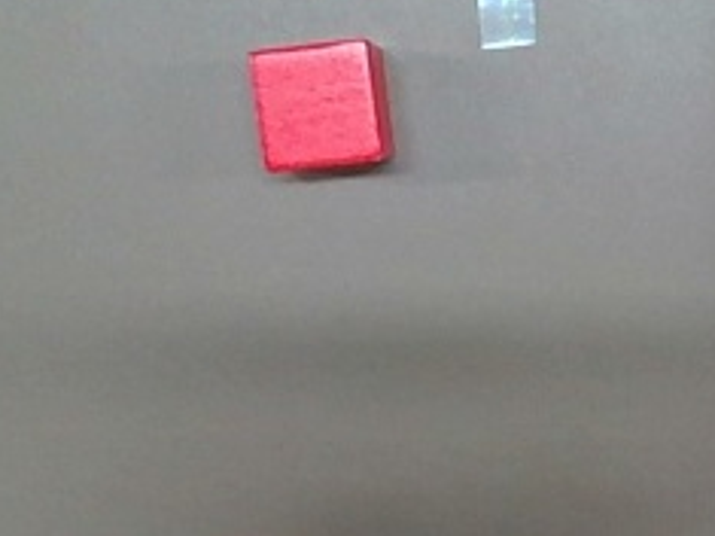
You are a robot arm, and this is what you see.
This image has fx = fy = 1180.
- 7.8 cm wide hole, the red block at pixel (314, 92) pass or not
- yep
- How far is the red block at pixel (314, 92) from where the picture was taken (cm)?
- 47.6 cm
